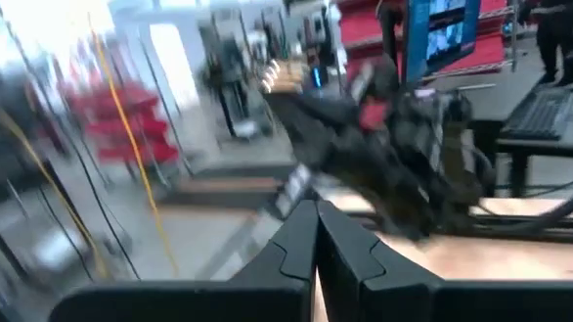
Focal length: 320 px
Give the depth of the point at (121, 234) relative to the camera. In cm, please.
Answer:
291.6cm or so.
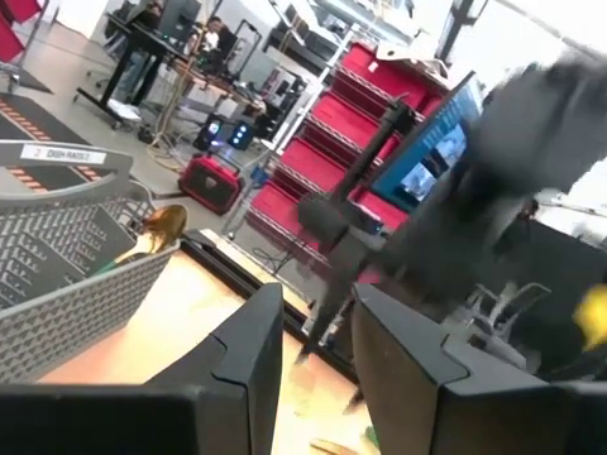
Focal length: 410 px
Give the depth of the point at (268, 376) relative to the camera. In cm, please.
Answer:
7.3cm or so.
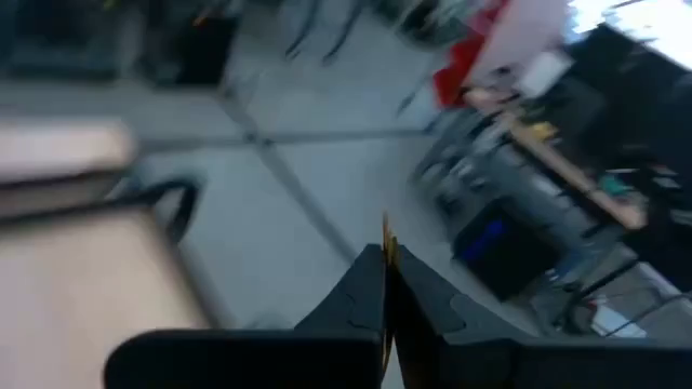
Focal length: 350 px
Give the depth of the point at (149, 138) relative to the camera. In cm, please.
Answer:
176.5cm or so.
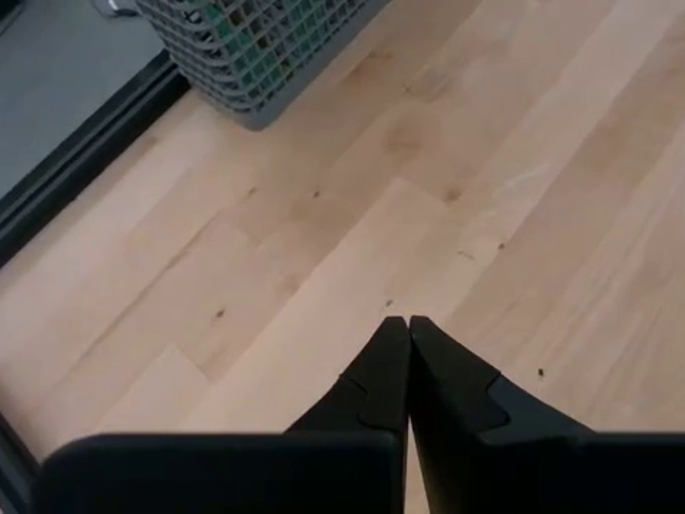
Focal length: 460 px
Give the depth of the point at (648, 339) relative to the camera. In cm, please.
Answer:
26.9cm or so.
